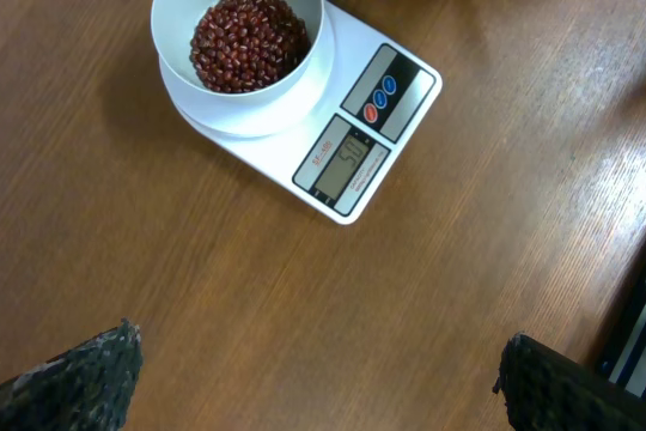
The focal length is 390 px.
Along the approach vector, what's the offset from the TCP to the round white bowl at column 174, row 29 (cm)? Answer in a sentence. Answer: The approach-axis offset between the TCP and the round white bowl at column 174, row 29 is 24.3 cm.
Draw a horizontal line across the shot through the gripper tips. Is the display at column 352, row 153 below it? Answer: No.
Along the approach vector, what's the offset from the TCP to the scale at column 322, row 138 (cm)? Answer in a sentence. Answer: The approach-axis offset between the TCP and the scale at column 322, row 138 is 24.3 cm.
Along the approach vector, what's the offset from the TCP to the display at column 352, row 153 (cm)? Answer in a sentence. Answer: The approach-axis offset between the TCP and the display at column 352, row 153 is 23.9 cm.
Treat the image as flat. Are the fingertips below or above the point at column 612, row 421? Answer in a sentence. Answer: In the image, the fingertips are above the point at column 612, row 421.
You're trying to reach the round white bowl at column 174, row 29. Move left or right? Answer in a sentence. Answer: The round white bowl at column 174, row 29 is positioned to the gripper's left.
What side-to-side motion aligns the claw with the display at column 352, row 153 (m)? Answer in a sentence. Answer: Lining my fingers up with the display at column 352, row 153 takes a sideways move of 0.021 m to the right.
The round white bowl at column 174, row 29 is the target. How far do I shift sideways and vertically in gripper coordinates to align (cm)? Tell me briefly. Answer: Move 11.2 cm to the left and 7.1 cm up.
